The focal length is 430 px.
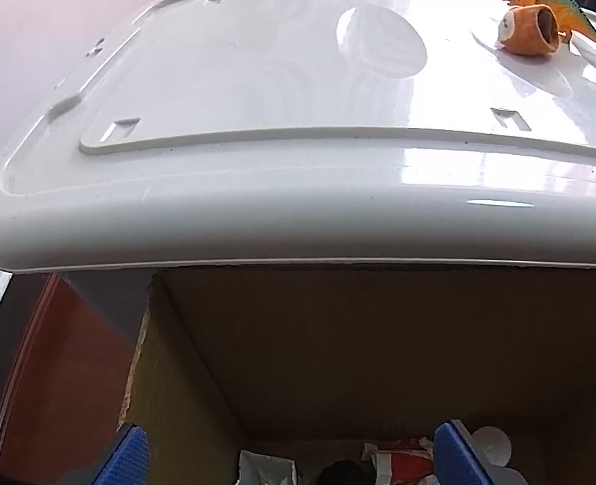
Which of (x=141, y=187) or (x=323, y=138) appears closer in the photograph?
(x=141, y=187)

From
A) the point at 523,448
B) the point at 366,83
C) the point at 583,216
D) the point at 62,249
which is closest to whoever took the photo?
the point at 583,216

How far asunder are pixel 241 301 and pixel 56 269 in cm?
10.3

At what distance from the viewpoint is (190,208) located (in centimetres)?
17.7

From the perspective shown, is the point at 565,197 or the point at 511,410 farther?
the point at 511,410

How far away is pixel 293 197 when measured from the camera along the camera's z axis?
17.4 centimetres

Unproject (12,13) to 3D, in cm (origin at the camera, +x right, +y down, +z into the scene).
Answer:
(-46.0, -40.9, 51.8)

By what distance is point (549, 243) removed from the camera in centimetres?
16.5

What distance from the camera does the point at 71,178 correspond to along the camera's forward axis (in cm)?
21.4

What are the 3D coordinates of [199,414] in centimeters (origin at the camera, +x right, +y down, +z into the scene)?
(-6.9, 11.8, 27.4)

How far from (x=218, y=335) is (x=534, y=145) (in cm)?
22.3

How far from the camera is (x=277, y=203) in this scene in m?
0.17

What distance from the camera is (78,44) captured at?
72.3 centimetres

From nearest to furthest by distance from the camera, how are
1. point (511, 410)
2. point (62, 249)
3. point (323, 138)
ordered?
point (62, 249) → point (323, 138) → point (511, 410)

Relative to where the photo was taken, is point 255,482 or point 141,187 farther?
point 255,482

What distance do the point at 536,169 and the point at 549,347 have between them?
14.0 cm

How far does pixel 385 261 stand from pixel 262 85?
0.496 ft

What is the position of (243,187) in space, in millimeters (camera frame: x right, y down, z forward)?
(-23, -23, 179)

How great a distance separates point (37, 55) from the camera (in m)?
0.60

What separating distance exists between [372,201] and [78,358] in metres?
0.54

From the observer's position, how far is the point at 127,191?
18.7 centimetres

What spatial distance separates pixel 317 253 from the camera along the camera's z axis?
0.576 ft

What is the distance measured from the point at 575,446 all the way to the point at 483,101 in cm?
35.4
